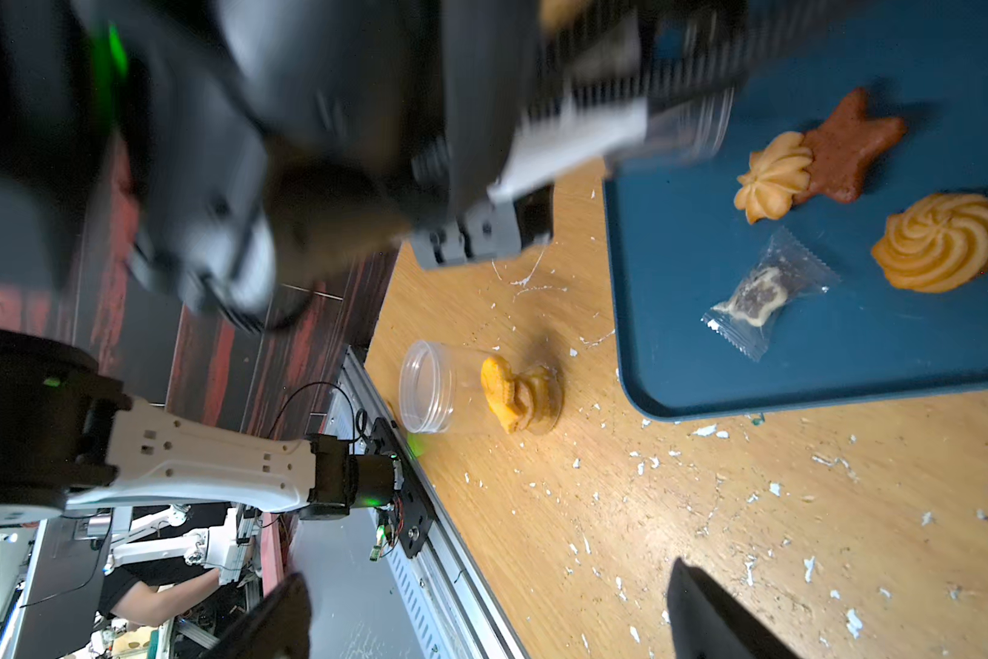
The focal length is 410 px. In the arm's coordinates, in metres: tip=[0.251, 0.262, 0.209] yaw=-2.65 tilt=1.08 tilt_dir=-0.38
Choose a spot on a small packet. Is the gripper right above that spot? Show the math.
Small packet: at (790, 274)
Going straight down, the gripper lands at: (778, 534)
Offset right in the image ≈ 0.032 m
Offset up in the image ≈ 0.126 m
Image right, in the arm's axes = (cos(yaw), sin(yaw)) = (cos(-2.65), sin(-2.65)) = (-0.882, -0.472)
Image up, in the arm's axes = (-sin(yaw), cos(yaw)) = (0.472, -0.882)
Move = offset right · image right + offset up · image up = 0.032 · (-0.882, -0.472) + 0.126 · (0.472, -0.882) = (0.031, -0.126) m
Target = tip + move = (0.251, 0.262) + (0.031, -0.126) = (0.282, 0.136) m
Length of the move = √(0.031² + (-0.126)²) = 0.130 m
Lined up (within 0.02 m)? 0.130 ≥ 0.02, so no
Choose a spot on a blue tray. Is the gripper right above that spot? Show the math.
Blue tray: at (956, 66)
Going straight down, the gripper lands at: (778, 534)
Offset right in the image ≈ 0.107 m
Offset up in the image ≈ 0.198 m
Image right, in the arm's axes = (cos(yaw), sin(yaw)) = (cos(-2.65), sin(-2.65)) = (-0.882, -0.472)
Image up, in the arm's axes = (-sin(yaw), cos(yaw)) = (0.472, -0.882)
Move = offset right · image right + offset up · image up = 0.107 · (-0.882, -0.472) + 0.198 · (0.472, -0.882) = (-0.001, -0.225) m
Target = tip + move = (0.251, 0.262) + (-0.001, -0.225) = (0.250, 0.037) m
Length of the move = √((-0.001)² + (-0.225)²) = 0.225 m
Lined up (within 0.02 m)? 0.225 ≥ 0.02, so no
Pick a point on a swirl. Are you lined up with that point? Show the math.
Swirl: at (774, 180)
Going straight down, the gripper lands at: (778, 534)
Offset right in the image ≈ 0.034 m
Offset up in the image ≈ 0.178 m
Image right, in the arm's axes = (cos(yaw), sin(yaw)) = (cos(-2.65), sin(-2.65)) = (-0.882, -0.472)
Image up, in the arm's axes = (-sin(yaw), cos(yaw)) = (0.472, -0.882)
Move = offset right · image right + offset up · image up = 0.034 · (-0.882, -0.472) + 0.178 · (0.472, -0.882) = (0.054, -0.173) m
Target = tip + move = (0.251, 0.262) + (0.054, -0.173) = (0.305, 0.089) m
Length of the move = √(0.054² + (-0.173)²) = 0.181 m
Lined up (within 0.02 m)? 0.181 ≥ 0.02, so no
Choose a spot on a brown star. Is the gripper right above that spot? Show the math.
Brown star: at (851, 140)
Going straight down, the gripper lands at: (778, 534)
Offset right in the image ≈ 0.068 m
Offset up in the image ≈ 0.179 m
Image right, in the arm's axes = (cos(yaw), sin(yaw)) = (cos(-2.65), sin(-2.65)) = (-0.882, -0.472)
Image up, in the arm's axes = (-sin(yaw), cos(yaw)) = (0.472, -0.882)
Move = offset right · image right + offset up · image up = 0.068 · (-0.882, -0.472) + 0.179 · (0.472, -0.882) = (0.025, -0.190) m
Target = tip + move = (0.251, 0.262) + (0.025, -0.190) = (0.276, 0.072) m
Length of the move = √(0.025² + (-0.190)²) = 0.192 m
Lined up (within 0.02 m)? 0.192 ≥ 0.02, so no
